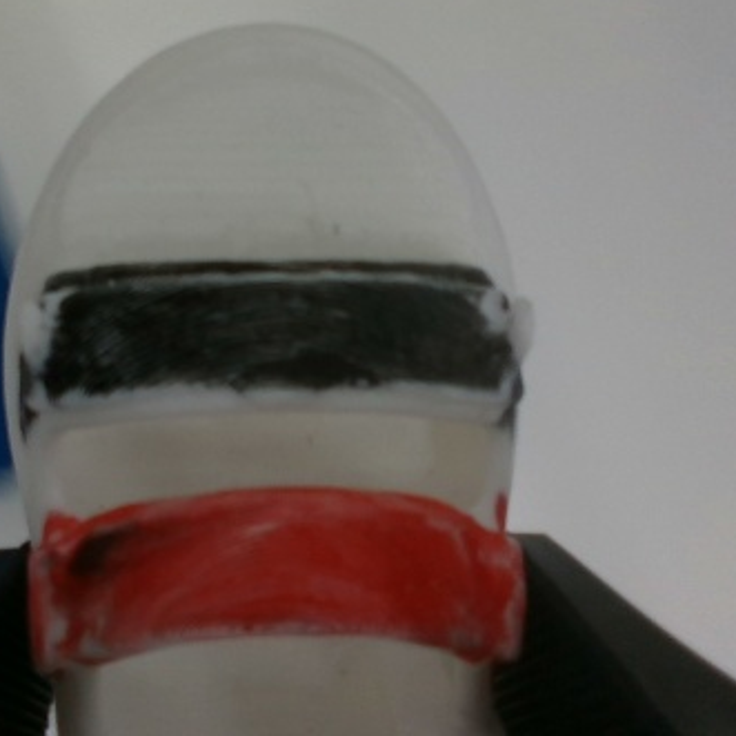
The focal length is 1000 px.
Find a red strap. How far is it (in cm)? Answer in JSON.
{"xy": [261, 561], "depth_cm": 8.1}
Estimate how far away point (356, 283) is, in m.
0.088
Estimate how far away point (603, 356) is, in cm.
23.6
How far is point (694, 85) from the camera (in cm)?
23.4
